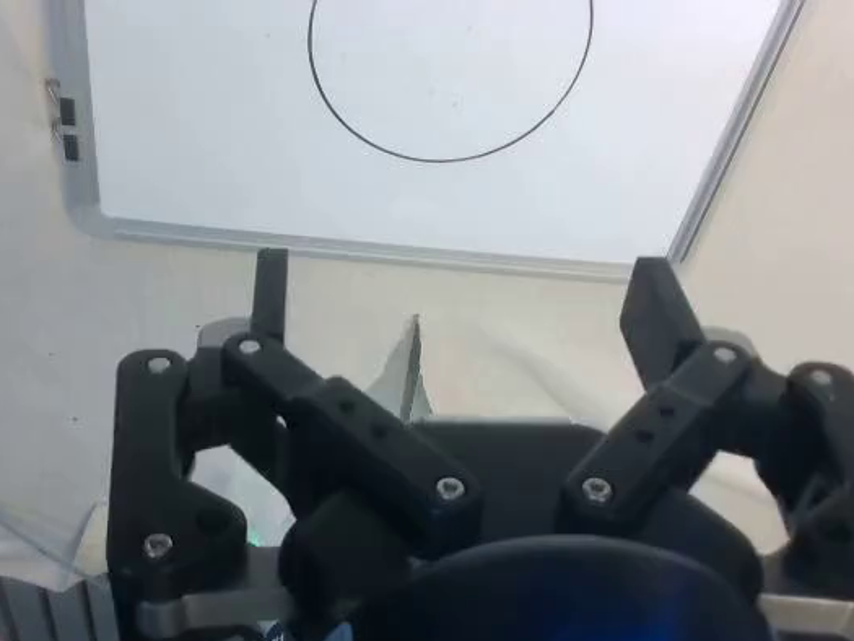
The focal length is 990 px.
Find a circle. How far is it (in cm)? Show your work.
Location: (449, 74)
Edge pixels: (318, 79), (571, 79)
Size in pixels = 571 - 318 = 253 px
Actual size ≈ 14.0 cm
Distance = focal length · actual size / size in pixels = 990 · 14.0 / 253 = 54.8 cm
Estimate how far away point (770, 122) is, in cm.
57.4
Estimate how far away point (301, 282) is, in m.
0.665
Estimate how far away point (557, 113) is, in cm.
56.6
